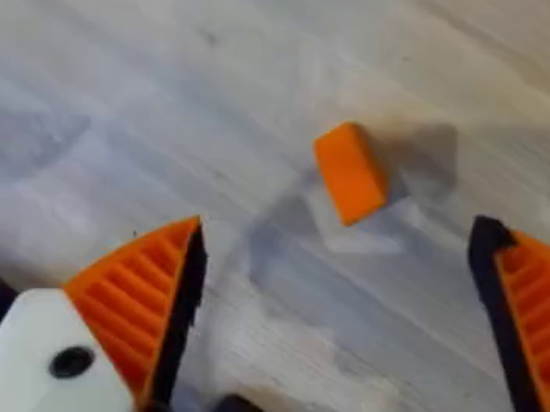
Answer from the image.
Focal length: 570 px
The camera's distance to the spot at pixel (473,28) comes out to 11.3 in.
The distance from the camera to the spot at pixel (287,240) is 12.7 in.
The photo places the spot at pixel (431,381) at a depth of 12.5 in.
